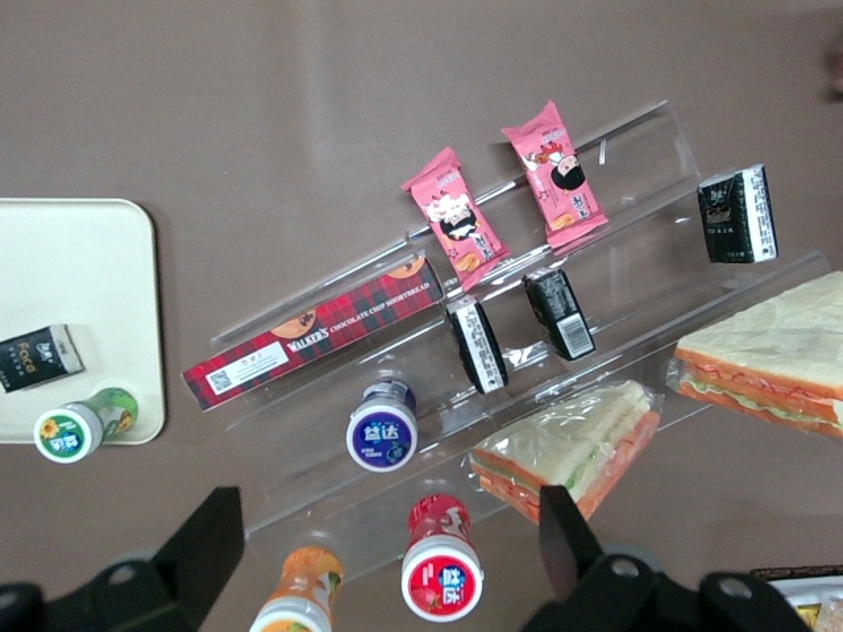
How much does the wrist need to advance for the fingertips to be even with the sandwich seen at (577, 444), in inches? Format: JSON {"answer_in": 7.0}
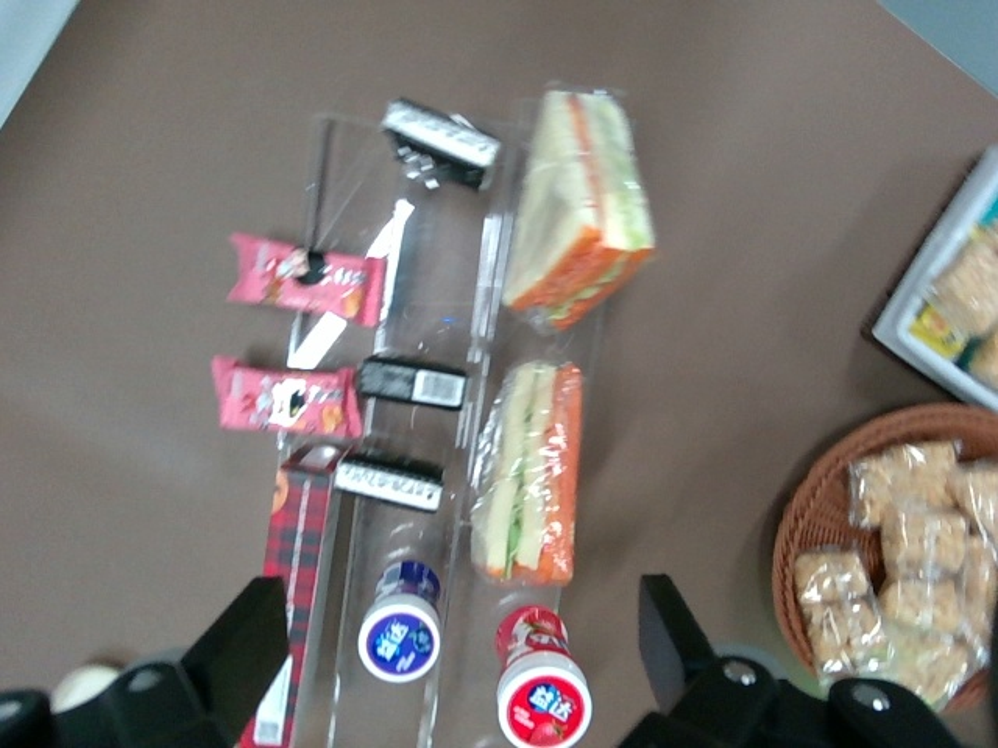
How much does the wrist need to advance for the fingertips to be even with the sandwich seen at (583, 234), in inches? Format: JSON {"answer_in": 6.0}
